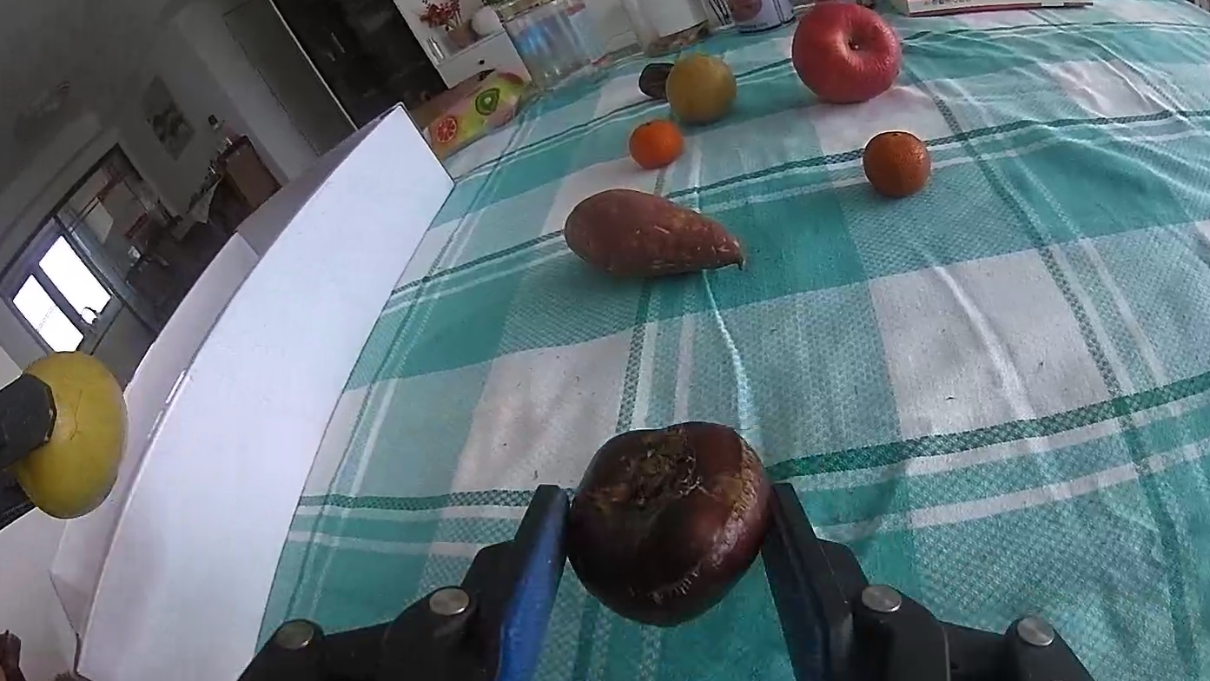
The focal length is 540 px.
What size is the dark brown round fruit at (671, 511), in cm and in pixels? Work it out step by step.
Physical size ≈ 4.6 cm
Endpoints: (598, 598), (737, 433)
Apparent size = √((737 - 598)² + (598 - 433)²) = 216 px
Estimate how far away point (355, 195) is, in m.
0.34
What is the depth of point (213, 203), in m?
2.90
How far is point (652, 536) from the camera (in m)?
0.10
